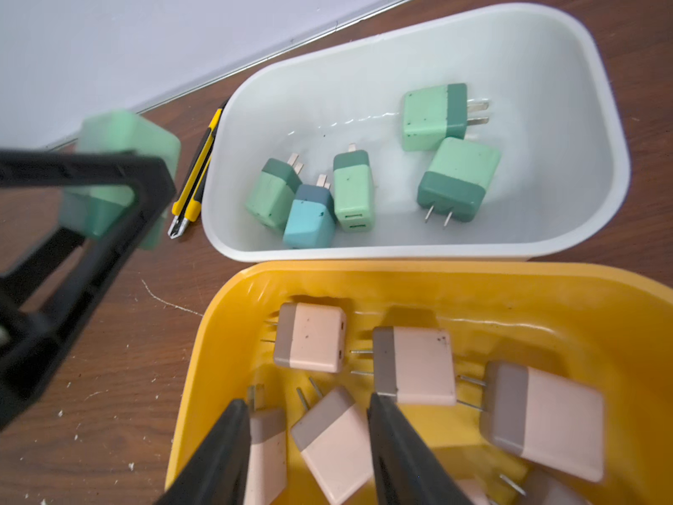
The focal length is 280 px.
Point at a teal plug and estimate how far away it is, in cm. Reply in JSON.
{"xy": [436, 109], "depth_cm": 22.0}
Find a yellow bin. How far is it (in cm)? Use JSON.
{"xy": [590, 323], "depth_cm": 14.8}
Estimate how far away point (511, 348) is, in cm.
17.5
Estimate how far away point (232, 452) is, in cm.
7.7
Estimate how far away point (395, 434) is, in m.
0.072
